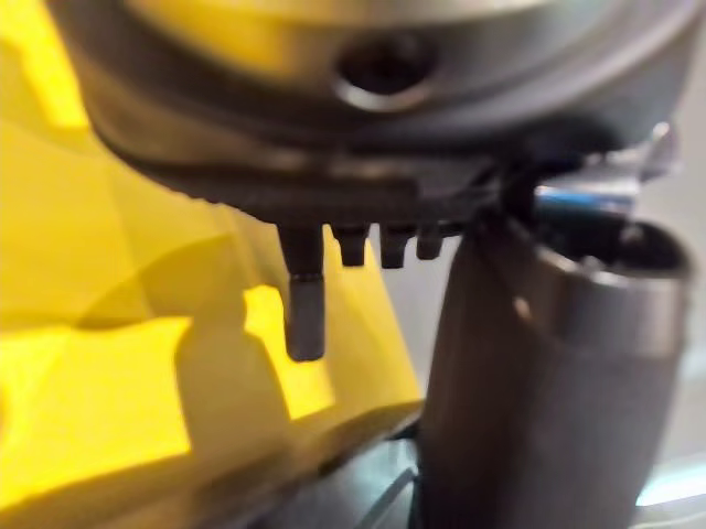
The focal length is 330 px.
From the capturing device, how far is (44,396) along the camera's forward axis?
0.249 feet

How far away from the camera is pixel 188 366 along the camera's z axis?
110 mm

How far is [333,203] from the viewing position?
0.199 ft

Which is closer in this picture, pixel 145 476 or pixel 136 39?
pixel 136 39

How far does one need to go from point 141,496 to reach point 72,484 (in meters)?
0.019

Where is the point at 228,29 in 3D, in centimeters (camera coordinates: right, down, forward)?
(-1.6, -3.0, 3.9)

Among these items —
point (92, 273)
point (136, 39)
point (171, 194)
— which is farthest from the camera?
point (171, 194)

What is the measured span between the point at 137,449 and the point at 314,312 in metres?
0.062

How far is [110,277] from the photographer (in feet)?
0.310

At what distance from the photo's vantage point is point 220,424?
0.380ft

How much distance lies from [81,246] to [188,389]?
52 millimetres

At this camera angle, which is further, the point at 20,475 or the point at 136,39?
the point at 20,475

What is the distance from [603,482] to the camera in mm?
50

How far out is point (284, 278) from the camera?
0.171 meters

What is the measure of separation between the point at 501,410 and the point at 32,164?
12.1cm

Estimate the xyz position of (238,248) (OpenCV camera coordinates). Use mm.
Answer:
(-57, -15, 147)

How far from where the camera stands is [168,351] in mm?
105

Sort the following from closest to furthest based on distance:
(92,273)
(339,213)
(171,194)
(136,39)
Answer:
1. (136,39)
2. (339,213)
3. (92,273)
4. (171,194)

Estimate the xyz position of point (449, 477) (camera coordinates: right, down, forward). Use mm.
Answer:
(16, 40, 67)

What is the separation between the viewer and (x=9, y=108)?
8.0 centimetres

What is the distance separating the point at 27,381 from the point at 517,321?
0.103 m

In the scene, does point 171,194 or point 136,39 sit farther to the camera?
point 171,194

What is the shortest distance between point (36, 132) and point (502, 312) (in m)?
0.121
